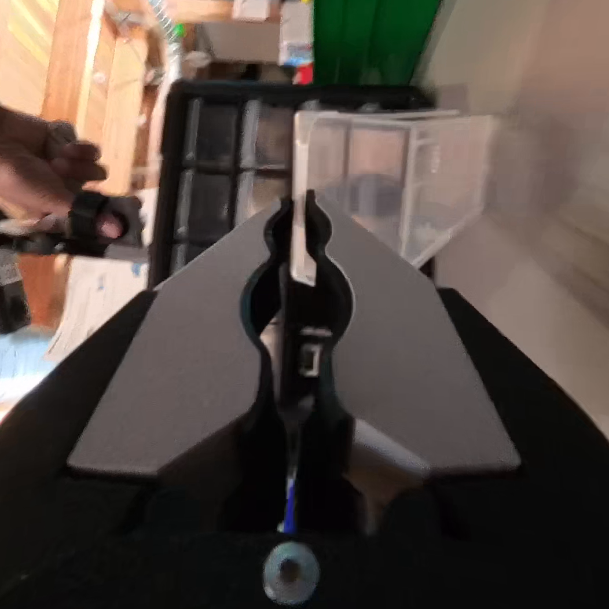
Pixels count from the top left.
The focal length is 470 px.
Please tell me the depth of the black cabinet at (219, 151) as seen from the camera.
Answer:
14.1 inches
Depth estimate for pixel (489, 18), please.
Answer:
9.5 inches
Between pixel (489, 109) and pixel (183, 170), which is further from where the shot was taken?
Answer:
Pixel (183, 170)
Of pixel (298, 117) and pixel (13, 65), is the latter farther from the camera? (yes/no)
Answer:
Yes
